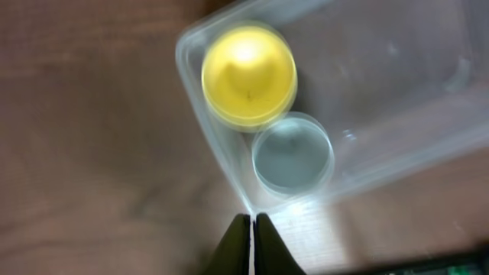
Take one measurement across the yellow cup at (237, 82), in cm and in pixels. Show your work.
Actual size ≈ 8.9 cm
Edges: (206, 99), (291, 53)
Size in the image = √((291 − 206)² + (99 − 53)²) = 97 px
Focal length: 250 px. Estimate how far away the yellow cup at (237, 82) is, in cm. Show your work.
Depth = focal length × actual size ÷ size in the image = 250 × 8.9 ÷ 97 = 22.9 cm
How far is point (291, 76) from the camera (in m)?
0.23
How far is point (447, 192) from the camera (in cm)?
35.1
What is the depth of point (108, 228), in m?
0.37
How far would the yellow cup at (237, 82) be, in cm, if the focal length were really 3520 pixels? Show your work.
Depth = focal length × actual size ÷ size in the image = 3520 × 8.9 ÷ 97 = 323.0 cm
